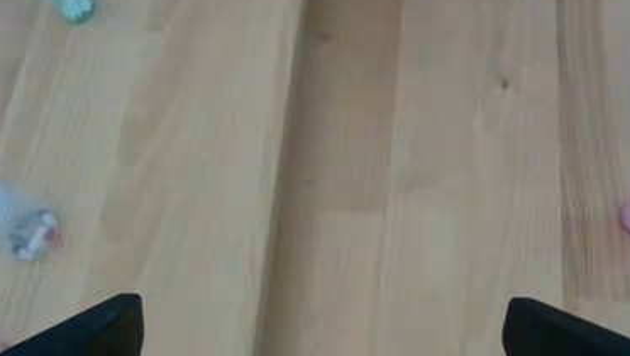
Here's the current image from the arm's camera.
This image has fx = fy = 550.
Q1. Say the depth of the spot at (270, 202). Answer in mm. No need to be exact.
A1. 295 millimeters

Q2. So which is further, the spot at (576, 9) or the spot at (105, 226)?
A2. The spot at (576, 9)

Q3. Guess how far the spot at (439, 328) is from the lens. Answer in mm. No need to be exact.
A3. 293 millimeters

Q4. What is the Euclidean distance between the spot at (576, 9) and the spot at (197, 173), in mm? No need to be exact.
A4. 254 millimeters

